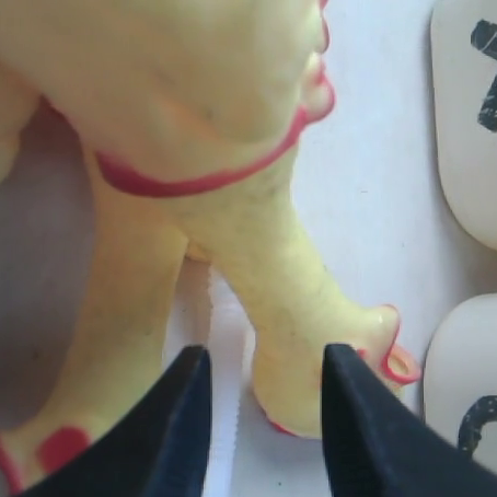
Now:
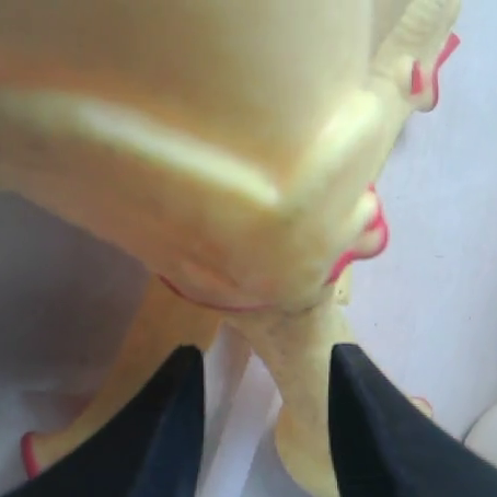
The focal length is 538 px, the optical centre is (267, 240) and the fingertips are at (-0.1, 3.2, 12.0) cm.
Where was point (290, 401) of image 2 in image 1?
[265, 325]
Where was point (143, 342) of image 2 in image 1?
[103, 301]
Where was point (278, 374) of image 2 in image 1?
[250, 294]
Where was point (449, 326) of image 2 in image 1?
[387, 253]
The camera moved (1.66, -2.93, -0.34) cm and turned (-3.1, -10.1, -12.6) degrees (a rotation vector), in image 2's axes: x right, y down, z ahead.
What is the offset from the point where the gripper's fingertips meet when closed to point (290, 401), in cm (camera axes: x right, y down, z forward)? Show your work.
In image 1: (265, 325)
Lens distortion: small
Corrected for the turn = (265, 325) rotated by (3.1, 10.1, 12.6) degrees = (344, 304)
Shift in y = 304 - 401 = -97 px
Pixels from centre = 304 - 240 = 64 px
Depth = (focal length * move down - pixels from centre * move ahead) / shift = (538 * (-2.93) - 64 * (-0.34)) / (-97) = (-1576.34 - (-21.76)) / (-97) = -1554.58 / (-97) = 16.0 cm
Right of the camera = (x - centre x) * depth / focal length = (290 - 267) * 16.0 / 538 = 0.7 cm
Down from the camera = (y - centre y) * depth / focal length = (401 - 240) * 16.0 / 538 = 4.8 cm
From the fingertips = (right, down, depth) - fingertips = (0.7, 4.8, 16.0) - (-0.1, 3.2, 12.0) = (0.8, 1.6, 4.0) cm
Is that point where the fingertips would close? no
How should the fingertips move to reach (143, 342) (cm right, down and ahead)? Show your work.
In image 1: (103, 301)
Lens distortion: small
Corrected for the turn = (103, 301) rotated by (3.1, 10.1, 12.6) degrees = (196, 245)
Shift in y = 245 - 342 = -97 px
Pixels from centre = 245 - 240 = 5 px
Depth = (focal length * move down - pixels from centre * move ahead) / shift = (538 * (-2.93) - 5 * (-0.34)) / (-97) = (-1576.34 - (-1.7)) / (-97) = -1574.64 / (-97) = 16.2 cm
Right of the camera = (x - centre x) * depth / focal length = (143 - 267) * 16.2 / 538 = -3.7 cm
Down from the camera = (y - centre y) * depth / focal length = (342 - 240) * 16.2 / 538 = 3.1 cm
From the fingertips = (right, down, depth) - fingertips = (-3.7, 3.1, 16.2) - (-0.1, 3.2, 12.0) = (-3.6, -0.1, 4.2) cm
Is that point where the fingertips would close? no
